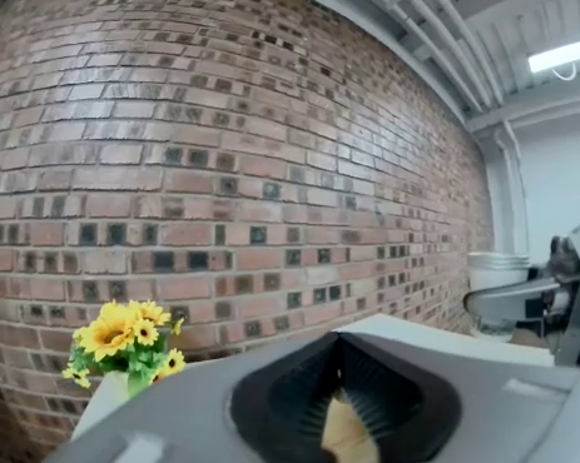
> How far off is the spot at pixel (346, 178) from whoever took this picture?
Approximately 23.2 in.
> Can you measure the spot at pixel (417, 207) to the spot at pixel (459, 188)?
Roughly 28.4 in.
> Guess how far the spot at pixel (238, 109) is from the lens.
Looks like 18.3 in.
